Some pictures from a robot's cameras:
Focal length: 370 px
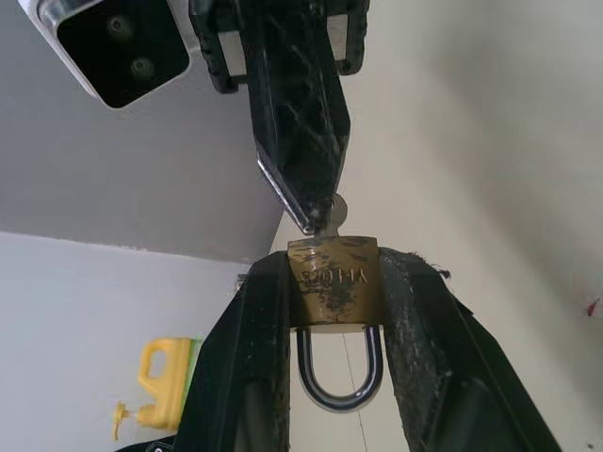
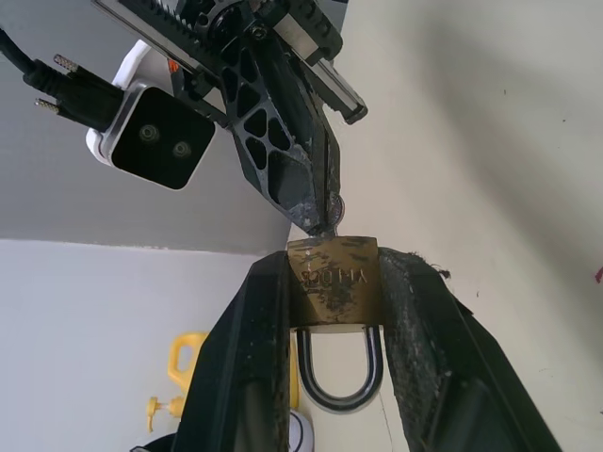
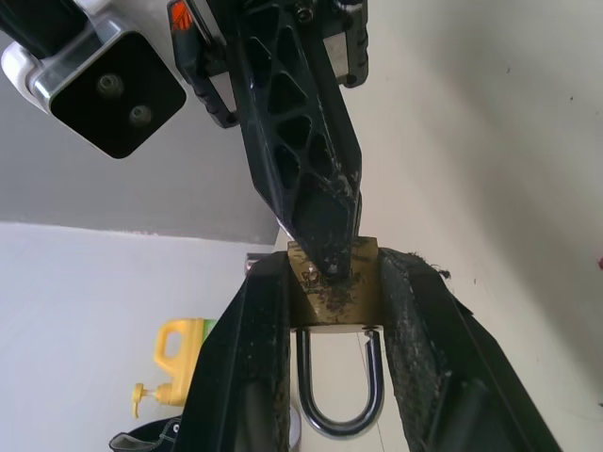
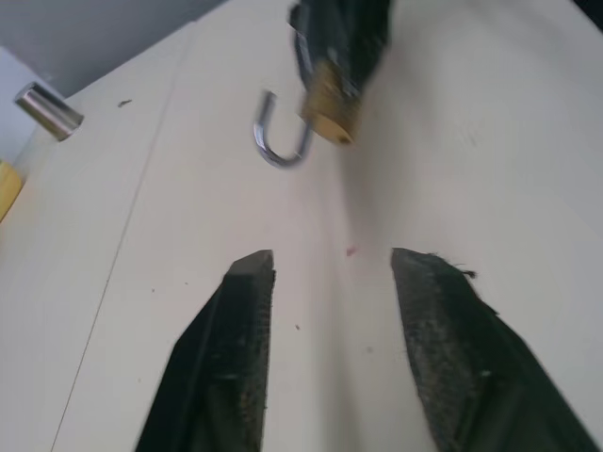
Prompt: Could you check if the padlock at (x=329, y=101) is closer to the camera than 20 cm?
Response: Yes.

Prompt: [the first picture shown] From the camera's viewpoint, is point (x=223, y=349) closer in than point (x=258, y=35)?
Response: Yes.

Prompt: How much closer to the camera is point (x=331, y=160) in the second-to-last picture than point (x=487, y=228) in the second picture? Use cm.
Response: 12.6 cm.

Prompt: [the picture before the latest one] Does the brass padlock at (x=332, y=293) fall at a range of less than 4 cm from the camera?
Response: No.

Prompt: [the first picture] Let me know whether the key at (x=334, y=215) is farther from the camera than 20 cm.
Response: No.

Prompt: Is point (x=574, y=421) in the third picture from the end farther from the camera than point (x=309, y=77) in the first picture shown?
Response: Yes.

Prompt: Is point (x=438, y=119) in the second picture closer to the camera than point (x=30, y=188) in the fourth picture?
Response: Yes.

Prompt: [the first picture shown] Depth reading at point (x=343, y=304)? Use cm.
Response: 8.5 cm.

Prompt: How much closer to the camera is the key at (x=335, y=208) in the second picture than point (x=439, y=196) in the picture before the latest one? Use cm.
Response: 14.2 cm.

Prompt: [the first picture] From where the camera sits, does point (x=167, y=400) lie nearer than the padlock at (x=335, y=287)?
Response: No.

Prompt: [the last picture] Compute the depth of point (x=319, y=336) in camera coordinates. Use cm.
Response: 18.7 cm.

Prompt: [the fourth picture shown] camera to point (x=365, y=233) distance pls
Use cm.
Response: 20.6 cm.

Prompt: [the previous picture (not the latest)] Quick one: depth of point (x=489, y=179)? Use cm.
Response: 20.5 cm.

